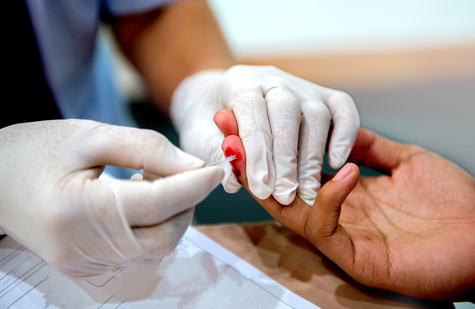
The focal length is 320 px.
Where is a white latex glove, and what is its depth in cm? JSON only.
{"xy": [267, 126], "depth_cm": 24.1}
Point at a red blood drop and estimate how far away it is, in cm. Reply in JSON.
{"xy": [234, 161], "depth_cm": 23.6}
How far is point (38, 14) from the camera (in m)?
0.312
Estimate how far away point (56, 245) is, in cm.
18.1
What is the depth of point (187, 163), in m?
0.205
